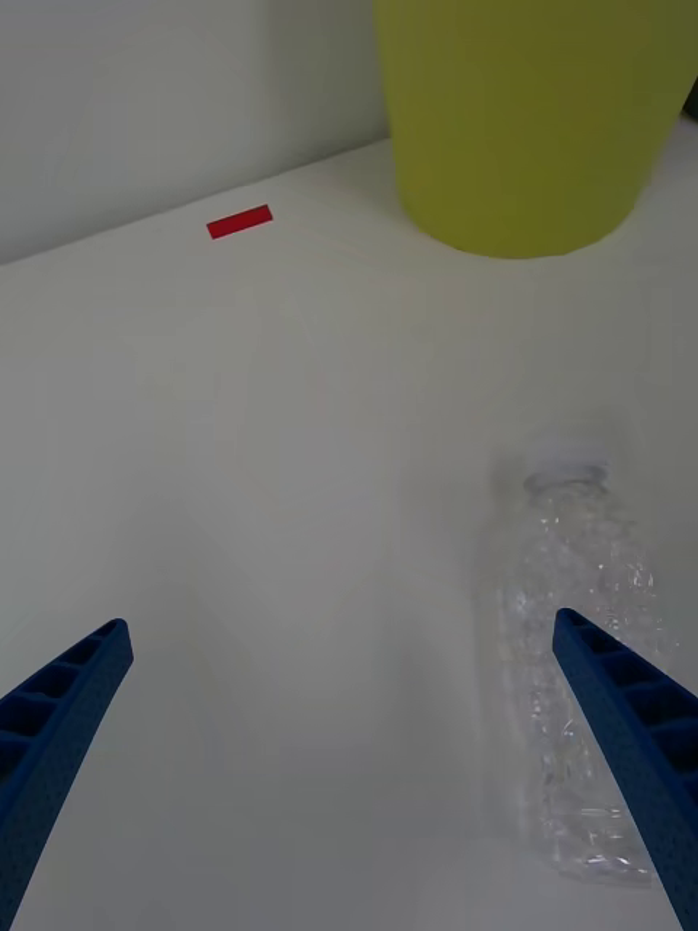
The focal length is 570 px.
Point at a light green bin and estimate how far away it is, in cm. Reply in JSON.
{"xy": [531, 133], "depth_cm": 28.1}
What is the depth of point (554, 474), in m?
0.272
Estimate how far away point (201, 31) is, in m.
0.342
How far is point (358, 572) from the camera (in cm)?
26.7
